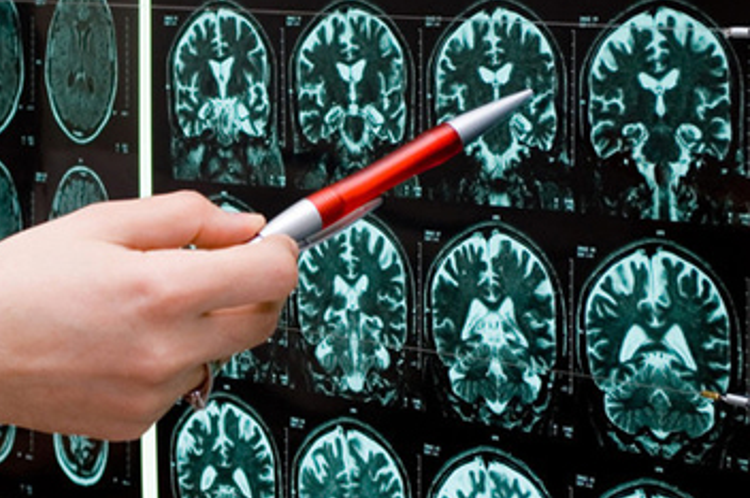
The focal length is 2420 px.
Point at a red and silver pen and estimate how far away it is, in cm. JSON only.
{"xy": [386, 175], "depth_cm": 78.7}
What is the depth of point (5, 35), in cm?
99.0
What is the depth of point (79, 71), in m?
0.96
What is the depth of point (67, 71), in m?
0.97
